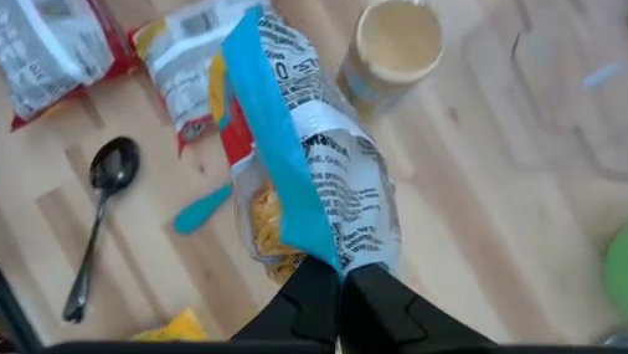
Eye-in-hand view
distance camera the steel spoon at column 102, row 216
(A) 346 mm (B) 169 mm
(A) 346 mm
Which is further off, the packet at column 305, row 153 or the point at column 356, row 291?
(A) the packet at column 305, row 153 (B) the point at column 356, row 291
(A) the packet at column 305, row 153
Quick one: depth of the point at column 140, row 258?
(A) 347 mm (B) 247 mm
(A) 347 mm
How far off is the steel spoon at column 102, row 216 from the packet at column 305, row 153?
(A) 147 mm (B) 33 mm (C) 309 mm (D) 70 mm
(C) 309 mm
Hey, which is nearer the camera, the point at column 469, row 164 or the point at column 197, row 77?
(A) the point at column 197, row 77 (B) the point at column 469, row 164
(A) the point at column 197, row 77
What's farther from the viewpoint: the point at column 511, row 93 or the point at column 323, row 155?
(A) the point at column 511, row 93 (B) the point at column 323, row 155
(A) the point at column 511, row 93
